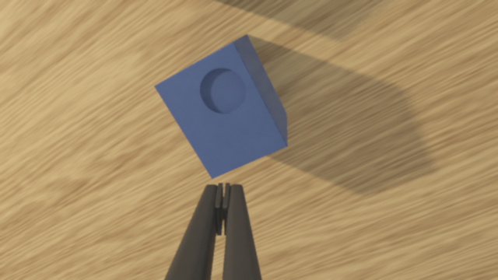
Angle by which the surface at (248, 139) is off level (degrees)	0 degrees
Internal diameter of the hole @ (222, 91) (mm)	26 mm
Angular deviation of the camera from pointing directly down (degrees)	23 degrees
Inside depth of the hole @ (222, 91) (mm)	3 mm
